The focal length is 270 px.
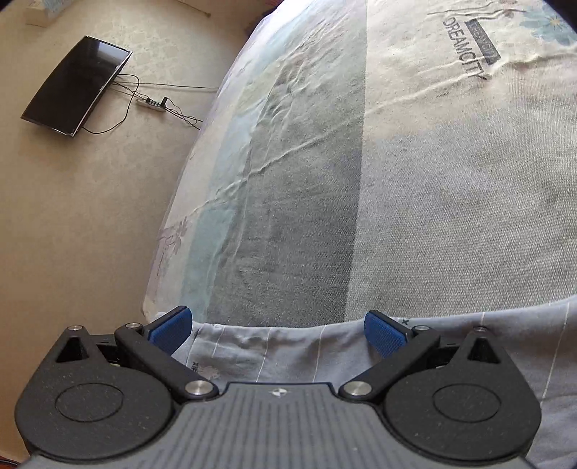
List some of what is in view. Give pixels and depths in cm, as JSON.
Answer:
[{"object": "television", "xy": [77, 84], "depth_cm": 102.7}, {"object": "bed", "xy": [450, 216], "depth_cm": 12.6}]

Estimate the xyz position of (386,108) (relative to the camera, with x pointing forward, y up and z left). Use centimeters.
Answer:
(18.6, 11.4, -8.7)

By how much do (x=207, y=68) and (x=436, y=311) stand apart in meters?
2.163

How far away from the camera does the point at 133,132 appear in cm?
135.4

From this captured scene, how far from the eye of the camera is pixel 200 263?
1.448 ft

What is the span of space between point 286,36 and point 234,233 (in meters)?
0.524

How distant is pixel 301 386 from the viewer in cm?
5.8

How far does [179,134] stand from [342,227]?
65.47 inches

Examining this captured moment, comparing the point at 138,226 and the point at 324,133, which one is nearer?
the point at 324,133

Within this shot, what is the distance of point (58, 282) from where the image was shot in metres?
1.087

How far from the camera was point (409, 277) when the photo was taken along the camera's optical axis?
13.7 centimetres

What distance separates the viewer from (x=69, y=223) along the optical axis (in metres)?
1.138

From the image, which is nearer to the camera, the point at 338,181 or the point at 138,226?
the point at 338,181

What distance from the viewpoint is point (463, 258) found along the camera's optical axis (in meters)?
0.113

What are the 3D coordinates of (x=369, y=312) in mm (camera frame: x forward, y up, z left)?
(130, -34, -46)

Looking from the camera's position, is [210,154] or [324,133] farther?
[210,154]

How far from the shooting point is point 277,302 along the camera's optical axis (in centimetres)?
23.4

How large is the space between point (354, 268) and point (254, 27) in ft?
8.957
